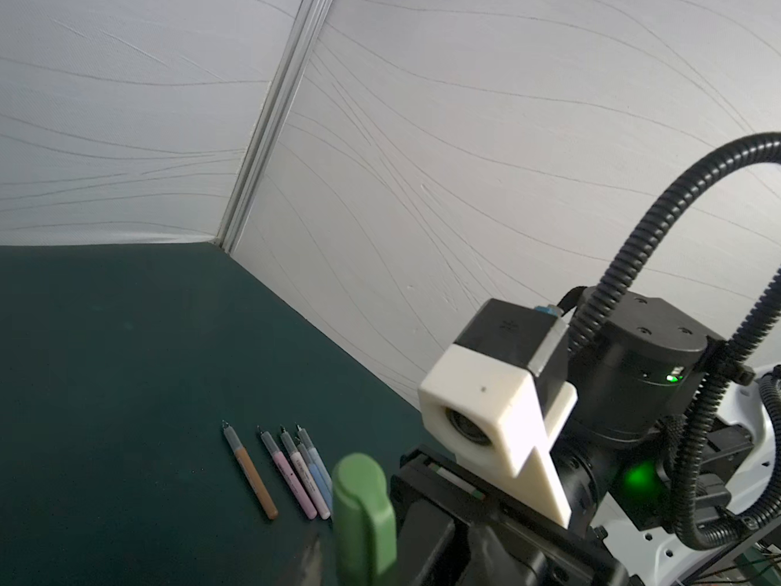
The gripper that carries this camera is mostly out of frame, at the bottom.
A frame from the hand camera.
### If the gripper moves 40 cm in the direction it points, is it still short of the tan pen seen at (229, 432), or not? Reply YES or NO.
NO

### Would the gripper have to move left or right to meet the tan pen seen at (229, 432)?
Left

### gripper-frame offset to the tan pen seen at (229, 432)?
Left by 18.0 cm, down by 20.3 cm, forward by 28.3 cm

